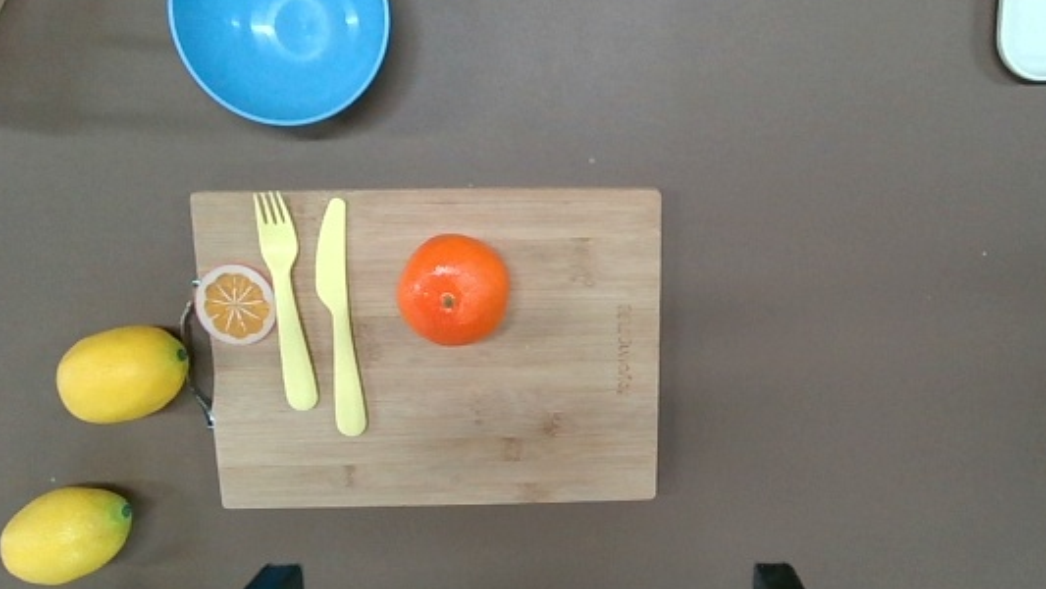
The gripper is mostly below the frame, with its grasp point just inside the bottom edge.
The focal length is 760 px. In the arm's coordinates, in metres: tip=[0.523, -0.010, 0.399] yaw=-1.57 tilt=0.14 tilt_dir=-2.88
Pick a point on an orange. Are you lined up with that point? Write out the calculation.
Orange: at (456, 291)
Where the gripper would land: (544, 256)
Error right in the picture ≈ -0.056 m
Error up in the picture ≈ -0.011 m
Picture right, in the arm's axes = (cos(yaw), sin(yaw)) = (cos(-1.57), sin(-1.57)) = (0.001, -1.000)
Picture up, in the arm's axes = (-sin(yaw), cos(yaw)) = (1.000, 0.001)
Move = error right × picture right + error up × picture up = -0.056 × (0.001, -1.000) + (-0.011) × (1.000, 0.001) = (-0.011, 0.056) m
New position = tip + move = (0.523, -0.010) + (-0.011, 0.056) = (0.512, 0.046) m
Length of the move = √((-0.011)² + 0.056²) = 0.057 m
Lined up (within 0.02 m)? 0.057 ≥ 0.02, so no
